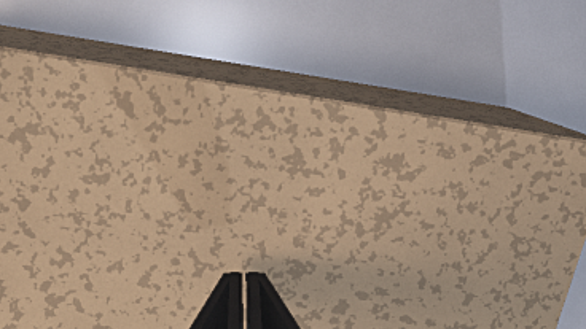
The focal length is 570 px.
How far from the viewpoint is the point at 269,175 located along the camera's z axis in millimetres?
151

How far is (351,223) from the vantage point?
0.518 ft

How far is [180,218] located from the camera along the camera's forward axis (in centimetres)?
15.0

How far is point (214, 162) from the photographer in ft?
0.484

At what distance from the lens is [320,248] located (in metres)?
0.159

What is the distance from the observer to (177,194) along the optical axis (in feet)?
0.487

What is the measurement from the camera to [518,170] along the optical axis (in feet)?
0.527
